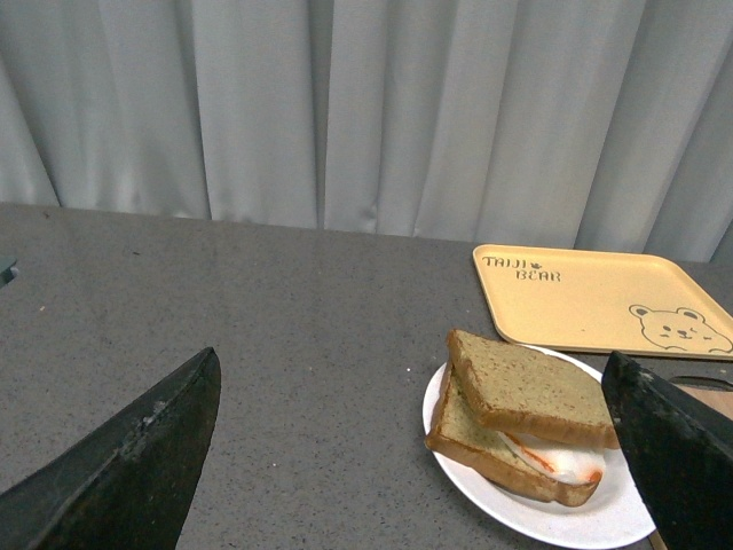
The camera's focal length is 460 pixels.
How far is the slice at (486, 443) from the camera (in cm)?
34.6
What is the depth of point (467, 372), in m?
0.365
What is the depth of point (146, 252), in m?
0.659
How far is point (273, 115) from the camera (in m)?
0.641
